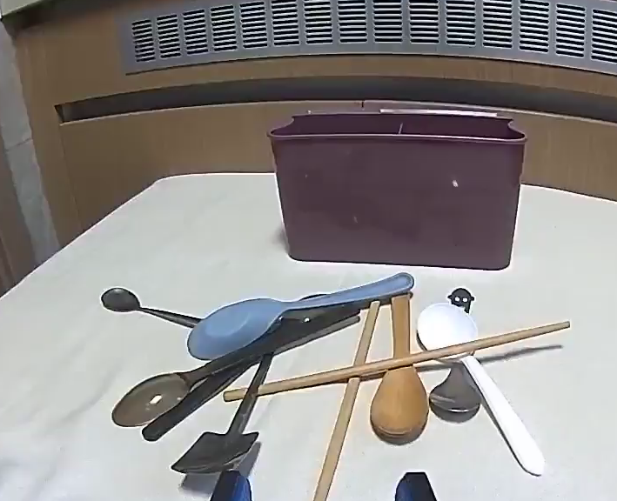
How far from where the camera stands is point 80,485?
23.7 cm

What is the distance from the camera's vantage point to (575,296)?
0.358m

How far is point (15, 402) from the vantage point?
30.1 centimetres

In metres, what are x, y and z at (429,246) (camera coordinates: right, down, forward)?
(0.092, -0.004, 0.404)

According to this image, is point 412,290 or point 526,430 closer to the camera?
point 526,430

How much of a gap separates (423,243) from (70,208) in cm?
59.6

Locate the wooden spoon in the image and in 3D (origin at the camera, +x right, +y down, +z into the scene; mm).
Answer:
(399, 399), at (47, 76, 266)

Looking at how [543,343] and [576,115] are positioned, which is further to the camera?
[576,115]

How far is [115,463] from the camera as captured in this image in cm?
25.0

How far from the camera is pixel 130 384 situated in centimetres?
31.1

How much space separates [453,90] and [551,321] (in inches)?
12.09

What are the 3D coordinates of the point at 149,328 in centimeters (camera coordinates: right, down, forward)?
(-11.3, 5.3, 36.5)

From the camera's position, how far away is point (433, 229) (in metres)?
0.396

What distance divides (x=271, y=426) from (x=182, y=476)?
0.054m

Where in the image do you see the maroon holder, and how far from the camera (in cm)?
(398,199), 39.2 cm

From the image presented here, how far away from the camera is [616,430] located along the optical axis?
0.238 meters

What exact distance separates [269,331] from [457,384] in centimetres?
12.0

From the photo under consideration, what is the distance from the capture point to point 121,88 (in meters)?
0.664

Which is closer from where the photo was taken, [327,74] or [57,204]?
[327,74]
